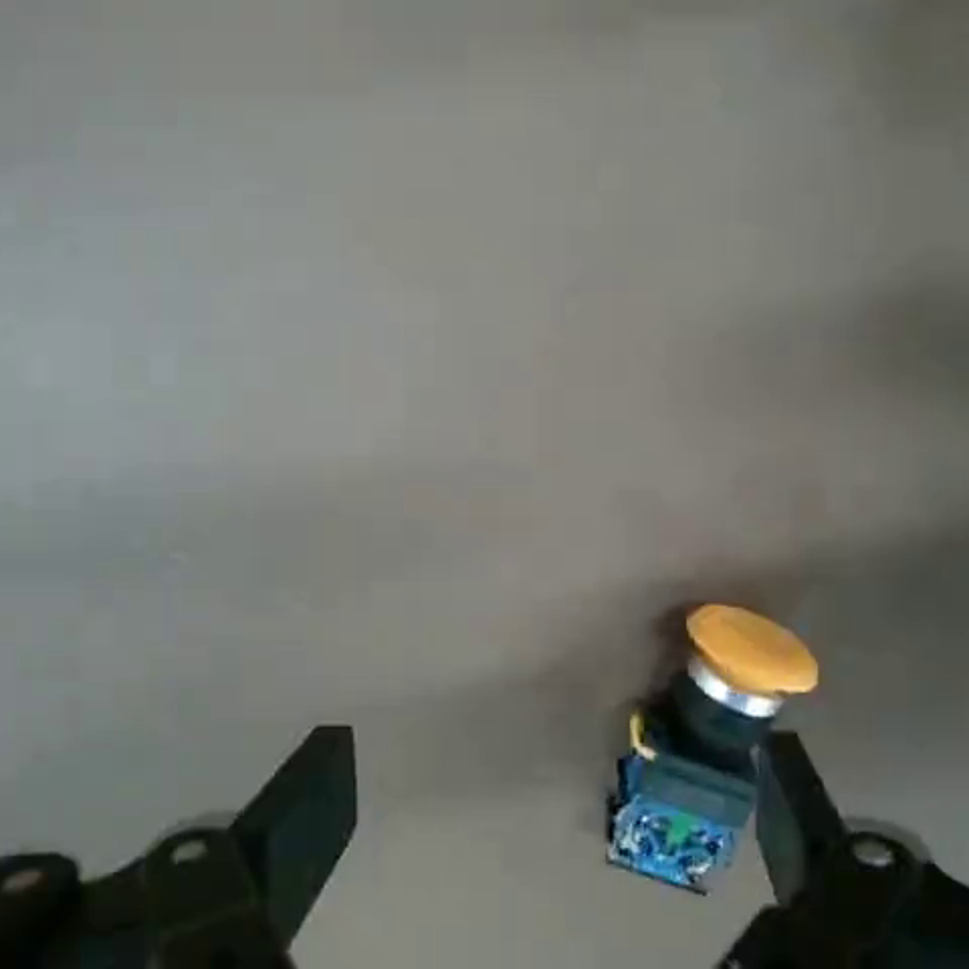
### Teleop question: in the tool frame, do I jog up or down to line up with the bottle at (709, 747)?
It's down.

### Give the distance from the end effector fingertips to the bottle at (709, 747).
My estimate: 70 millimeters.

